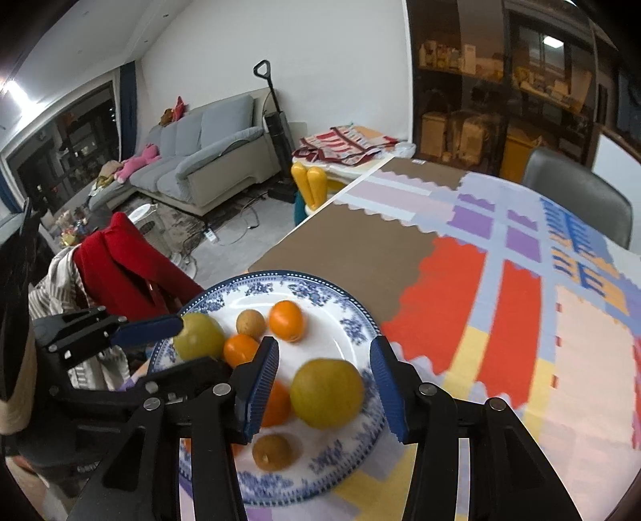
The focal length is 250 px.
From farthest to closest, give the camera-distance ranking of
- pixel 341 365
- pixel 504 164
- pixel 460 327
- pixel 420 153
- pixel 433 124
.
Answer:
pixel 420 153, pixel 433 124, pixel 504 164, pixel 460 327, pixel 341 365

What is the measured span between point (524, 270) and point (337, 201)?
0.290 meters

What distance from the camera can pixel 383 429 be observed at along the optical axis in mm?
151

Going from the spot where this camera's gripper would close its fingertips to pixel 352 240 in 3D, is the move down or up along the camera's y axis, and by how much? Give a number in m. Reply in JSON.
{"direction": "up", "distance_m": 0.081}

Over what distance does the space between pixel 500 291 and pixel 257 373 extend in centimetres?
25.6

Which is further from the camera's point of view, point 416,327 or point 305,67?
point 305,67

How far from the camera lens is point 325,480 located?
12.0cm

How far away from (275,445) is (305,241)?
234mm

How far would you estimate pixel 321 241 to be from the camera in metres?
0.306

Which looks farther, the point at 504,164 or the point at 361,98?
the point at 361,98

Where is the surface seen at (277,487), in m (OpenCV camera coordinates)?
(-0.031, 0.140, 0.118)

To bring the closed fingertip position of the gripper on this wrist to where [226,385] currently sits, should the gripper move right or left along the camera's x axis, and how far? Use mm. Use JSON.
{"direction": "left", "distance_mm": 36}

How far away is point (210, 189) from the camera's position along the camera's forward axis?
60.15 inches

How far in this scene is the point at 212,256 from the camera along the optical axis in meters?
1.495

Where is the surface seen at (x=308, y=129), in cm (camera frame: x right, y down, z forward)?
(-11.9, -109.7, 161.6)

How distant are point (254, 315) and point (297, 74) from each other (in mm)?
1829

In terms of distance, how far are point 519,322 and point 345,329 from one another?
182 millimetres

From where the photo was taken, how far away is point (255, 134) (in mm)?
1575

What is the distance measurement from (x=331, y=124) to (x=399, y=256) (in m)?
1.586

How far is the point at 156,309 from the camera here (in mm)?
373

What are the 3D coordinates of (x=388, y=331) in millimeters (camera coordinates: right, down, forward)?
(56, 48, 210)

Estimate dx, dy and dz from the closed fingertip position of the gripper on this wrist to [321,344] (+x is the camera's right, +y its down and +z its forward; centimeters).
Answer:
(-0.4, 2.0, 7.4)

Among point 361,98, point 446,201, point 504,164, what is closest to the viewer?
point 446,201

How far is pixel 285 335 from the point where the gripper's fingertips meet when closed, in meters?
0.075

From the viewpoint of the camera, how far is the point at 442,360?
0.599 feet

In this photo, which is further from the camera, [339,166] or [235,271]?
[235,271]

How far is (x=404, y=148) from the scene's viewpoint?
3.296ft
